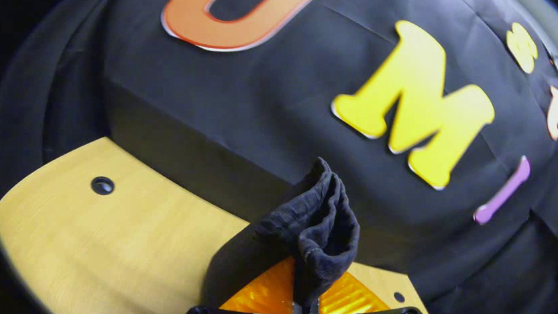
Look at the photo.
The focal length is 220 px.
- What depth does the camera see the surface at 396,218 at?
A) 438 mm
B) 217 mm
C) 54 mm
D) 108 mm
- A
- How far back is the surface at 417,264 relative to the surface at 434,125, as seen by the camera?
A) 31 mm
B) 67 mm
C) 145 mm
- C
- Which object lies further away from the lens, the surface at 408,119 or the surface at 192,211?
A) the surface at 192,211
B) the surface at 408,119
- A
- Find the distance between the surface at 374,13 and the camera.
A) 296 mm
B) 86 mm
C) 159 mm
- A
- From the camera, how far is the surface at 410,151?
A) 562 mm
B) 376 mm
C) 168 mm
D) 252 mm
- B
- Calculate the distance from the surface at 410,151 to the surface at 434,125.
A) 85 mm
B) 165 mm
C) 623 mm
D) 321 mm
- A
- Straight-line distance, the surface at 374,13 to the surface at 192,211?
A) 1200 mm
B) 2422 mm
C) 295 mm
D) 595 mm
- D
